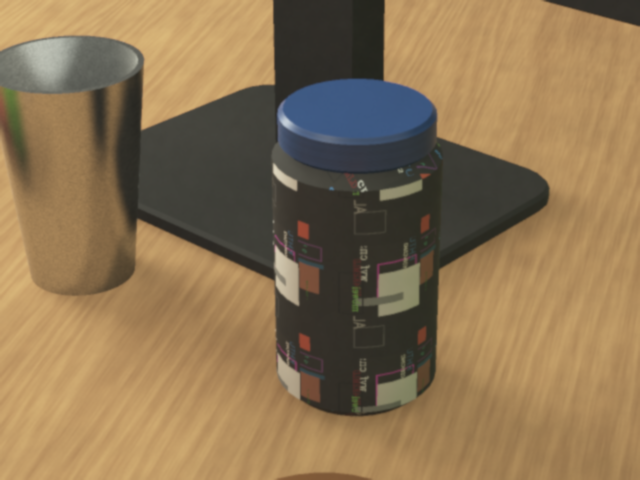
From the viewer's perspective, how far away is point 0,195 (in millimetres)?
832

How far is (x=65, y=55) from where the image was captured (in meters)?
0.741

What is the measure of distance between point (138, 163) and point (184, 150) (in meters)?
0.130

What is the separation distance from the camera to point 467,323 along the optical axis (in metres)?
0.713

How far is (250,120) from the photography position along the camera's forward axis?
893 millimetres

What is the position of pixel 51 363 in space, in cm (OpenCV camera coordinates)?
(-11.8, 5.4, 68.5)

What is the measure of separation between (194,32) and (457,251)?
0.357 metres

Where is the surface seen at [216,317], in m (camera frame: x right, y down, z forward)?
(-0.048, 0.036, 0.719)

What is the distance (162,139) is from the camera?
2.857 feet

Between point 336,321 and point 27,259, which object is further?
point 27,259

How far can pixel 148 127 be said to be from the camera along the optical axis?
88.6 centimetres

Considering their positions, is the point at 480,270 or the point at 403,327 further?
the point at 480,270

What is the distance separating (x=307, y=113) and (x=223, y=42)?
1.433ft

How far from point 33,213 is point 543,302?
9.45 inches

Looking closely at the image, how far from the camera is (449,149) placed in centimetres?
85.7

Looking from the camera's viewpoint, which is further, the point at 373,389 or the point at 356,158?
the point at 373,389

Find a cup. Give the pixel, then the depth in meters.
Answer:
(74, 157), 0.696 meters

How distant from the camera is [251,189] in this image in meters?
0.814
